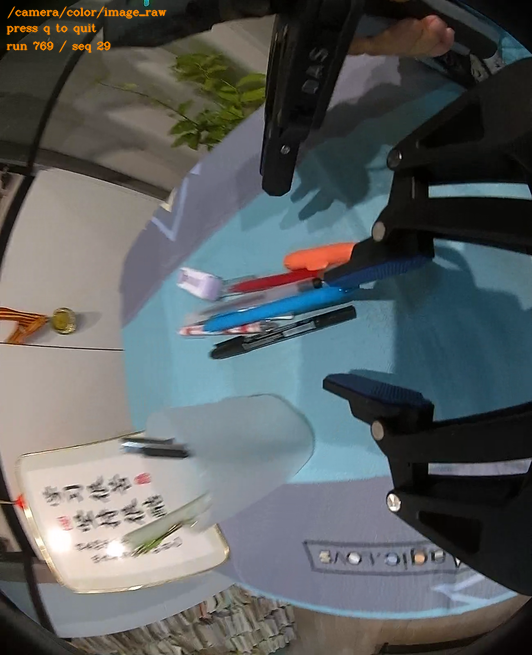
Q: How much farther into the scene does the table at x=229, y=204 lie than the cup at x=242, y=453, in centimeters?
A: About 12.7 centimetres.
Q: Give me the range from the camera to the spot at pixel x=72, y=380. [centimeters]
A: About 43.0 centimetres.
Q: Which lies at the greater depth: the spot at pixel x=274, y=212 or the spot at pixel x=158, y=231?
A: The spot at pixel x=158, y=231.
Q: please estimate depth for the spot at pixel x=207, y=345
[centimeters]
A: About 24.5 centimetres.
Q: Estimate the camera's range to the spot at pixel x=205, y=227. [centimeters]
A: About 26.8 centimetres.
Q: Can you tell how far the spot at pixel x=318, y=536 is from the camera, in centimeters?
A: About 14.8 centimetres.
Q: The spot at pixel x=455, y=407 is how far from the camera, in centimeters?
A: About 10.7 centimetres.
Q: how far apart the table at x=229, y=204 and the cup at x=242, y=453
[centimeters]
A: About 23.5 centimetres.
